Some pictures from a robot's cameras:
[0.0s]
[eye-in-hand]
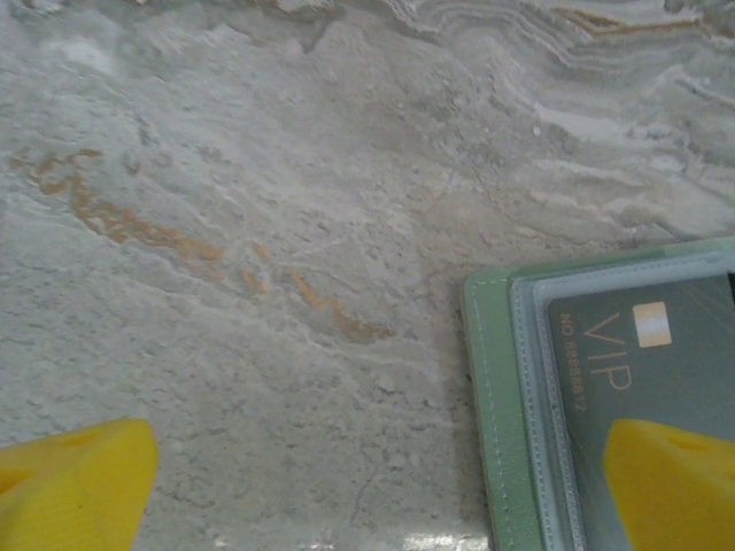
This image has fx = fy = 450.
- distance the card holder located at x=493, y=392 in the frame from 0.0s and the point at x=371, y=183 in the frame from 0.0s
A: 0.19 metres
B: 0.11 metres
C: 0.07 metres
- C
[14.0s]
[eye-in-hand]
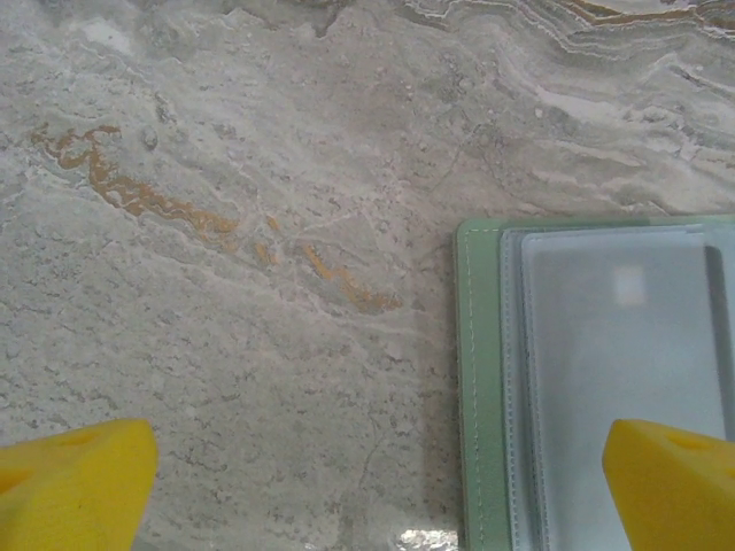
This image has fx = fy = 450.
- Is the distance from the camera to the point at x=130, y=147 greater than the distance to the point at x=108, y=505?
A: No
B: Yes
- B
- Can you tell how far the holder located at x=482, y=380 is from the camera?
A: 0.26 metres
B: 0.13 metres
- B
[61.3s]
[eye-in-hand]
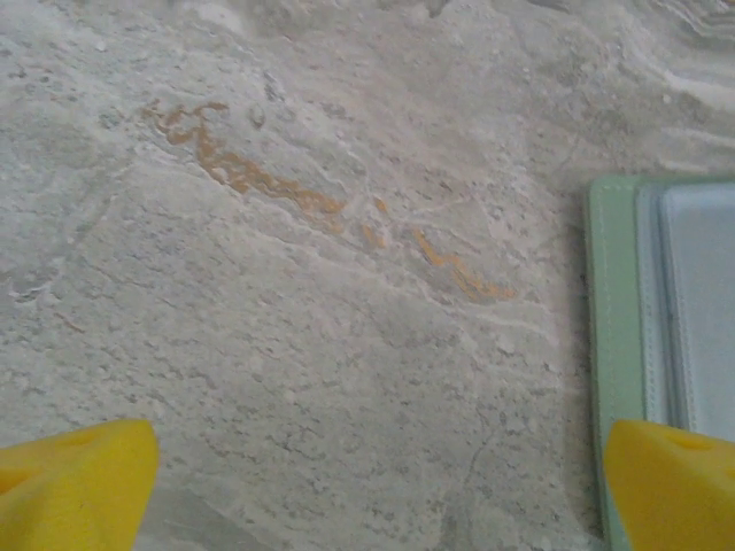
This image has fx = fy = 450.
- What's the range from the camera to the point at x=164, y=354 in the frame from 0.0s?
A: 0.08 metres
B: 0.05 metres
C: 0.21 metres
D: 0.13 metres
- D
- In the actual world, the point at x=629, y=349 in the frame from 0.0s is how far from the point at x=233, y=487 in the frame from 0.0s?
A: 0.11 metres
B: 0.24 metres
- A
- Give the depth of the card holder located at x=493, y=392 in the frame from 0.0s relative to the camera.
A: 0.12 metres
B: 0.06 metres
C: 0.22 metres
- A
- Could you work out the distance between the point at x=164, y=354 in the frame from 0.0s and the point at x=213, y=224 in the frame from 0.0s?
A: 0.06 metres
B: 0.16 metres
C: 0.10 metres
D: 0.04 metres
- D
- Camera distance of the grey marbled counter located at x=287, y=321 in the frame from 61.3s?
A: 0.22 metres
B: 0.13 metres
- B
